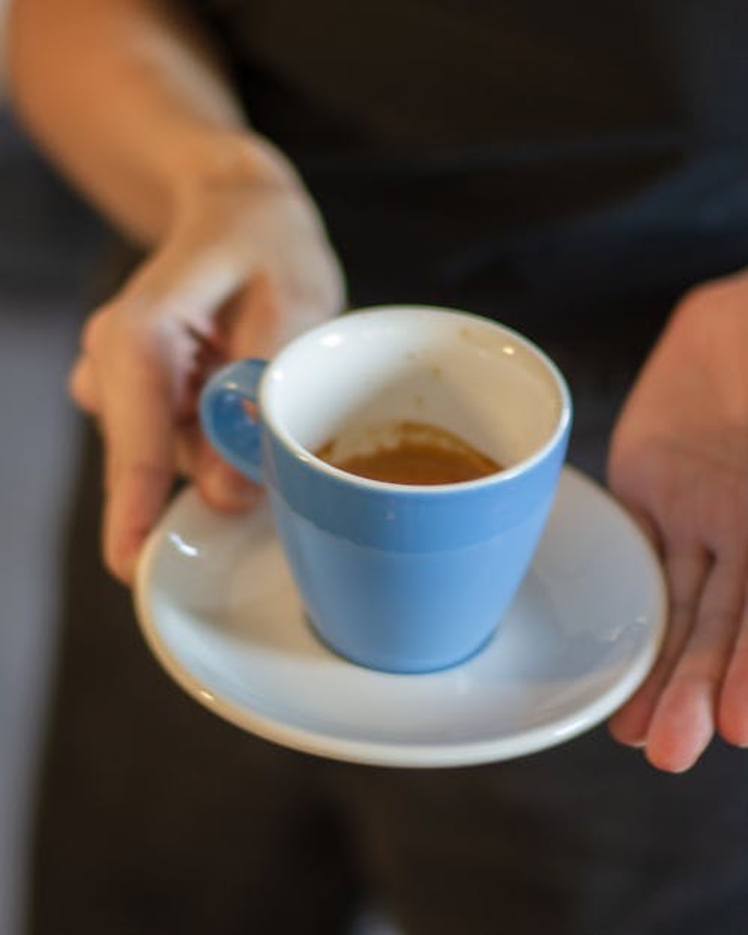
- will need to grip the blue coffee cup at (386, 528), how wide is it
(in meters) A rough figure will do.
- 0.07 meters
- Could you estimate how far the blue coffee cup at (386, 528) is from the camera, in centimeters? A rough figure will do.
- 36 centimeters
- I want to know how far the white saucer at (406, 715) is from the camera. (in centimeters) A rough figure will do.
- 37 centimeters
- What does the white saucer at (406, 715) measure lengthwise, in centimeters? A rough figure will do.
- 11 centimeters
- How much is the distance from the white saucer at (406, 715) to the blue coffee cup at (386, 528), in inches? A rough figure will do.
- 2 inches
